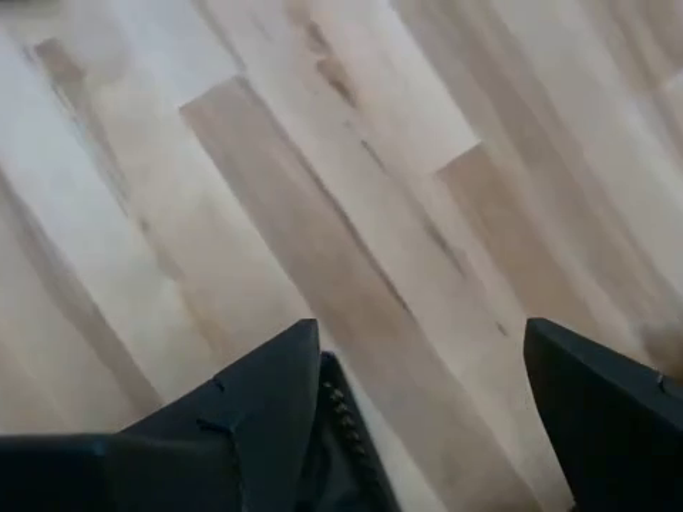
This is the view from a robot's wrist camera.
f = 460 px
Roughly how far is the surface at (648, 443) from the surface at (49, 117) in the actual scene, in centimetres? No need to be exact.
29 centimetres
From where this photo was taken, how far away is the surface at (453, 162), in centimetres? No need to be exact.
26 centimetres
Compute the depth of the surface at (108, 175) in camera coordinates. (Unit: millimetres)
249 millimetres
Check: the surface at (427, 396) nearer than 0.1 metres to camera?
no
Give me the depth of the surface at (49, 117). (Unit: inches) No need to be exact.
10 inches
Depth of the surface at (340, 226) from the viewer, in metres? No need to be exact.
0.25 metres
